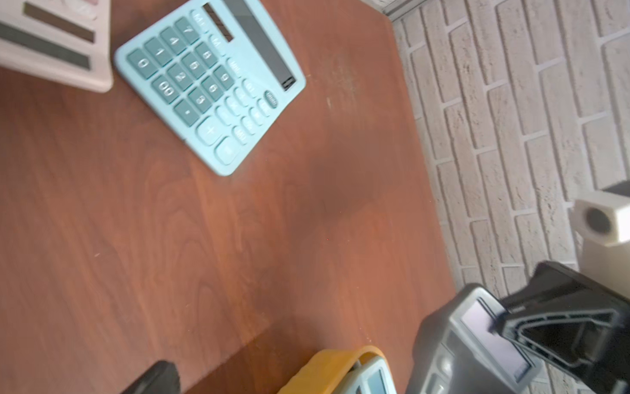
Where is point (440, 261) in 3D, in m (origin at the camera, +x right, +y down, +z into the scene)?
(0.291, 0.141, 0.667)

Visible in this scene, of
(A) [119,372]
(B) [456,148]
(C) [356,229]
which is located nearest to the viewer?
(A) [119,372]

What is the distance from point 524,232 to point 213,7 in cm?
69.9

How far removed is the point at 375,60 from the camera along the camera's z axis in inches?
22.60

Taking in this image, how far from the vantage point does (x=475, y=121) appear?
650 millimetres

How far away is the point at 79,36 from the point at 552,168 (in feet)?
2.434

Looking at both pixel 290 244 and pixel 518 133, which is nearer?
pixel 290 244

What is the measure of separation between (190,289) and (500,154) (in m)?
0.661

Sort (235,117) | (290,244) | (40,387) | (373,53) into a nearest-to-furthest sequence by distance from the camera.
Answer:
(40,387) → (235,117) → (290,244) → (373,53)

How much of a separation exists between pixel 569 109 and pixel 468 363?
2.187 ft

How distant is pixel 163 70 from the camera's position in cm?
23.5

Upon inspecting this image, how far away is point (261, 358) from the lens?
0.898 feet

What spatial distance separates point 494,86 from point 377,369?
595 mm

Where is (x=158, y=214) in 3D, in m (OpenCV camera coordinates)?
(-0.122, 0.013, 0.227)

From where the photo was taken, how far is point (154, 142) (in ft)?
0.767

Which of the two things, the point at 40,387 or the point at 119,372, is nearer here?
the point at 40,387

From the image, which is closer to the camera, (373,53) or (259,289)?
(259,289)

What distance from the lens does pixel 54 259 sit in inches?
6.99

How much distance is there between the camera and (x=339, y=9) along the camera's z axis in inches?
19.82

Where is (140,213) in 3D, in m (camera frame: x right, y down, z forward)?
(-0.130, 0.012, 0.217)

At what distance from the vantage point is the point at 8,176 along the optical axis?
0.169 meters

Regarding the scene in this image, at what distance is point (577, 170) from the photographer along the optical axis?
1.830 ft

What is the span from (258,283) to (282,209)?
0.080 metres
